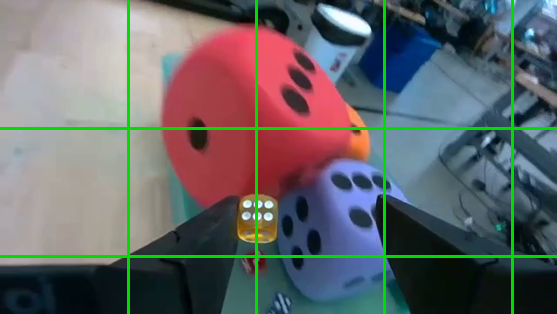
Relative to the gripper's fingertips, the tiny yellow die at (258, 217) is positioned 1.9 centimeters left, 0.3 centimeters down and 0.3 centimeters back.
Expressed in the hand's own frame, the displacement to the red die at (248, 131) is 2.4 centimeters left, 2.5 centimeters up and 2.2 centimeters forward.
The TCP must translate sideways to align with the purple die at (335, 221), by 2.4 centimeters right.
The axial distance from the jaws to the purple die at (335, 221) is 5.5 centimeters.
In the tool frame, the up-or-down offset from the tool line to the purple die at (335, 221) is 4.2 centimeters down.
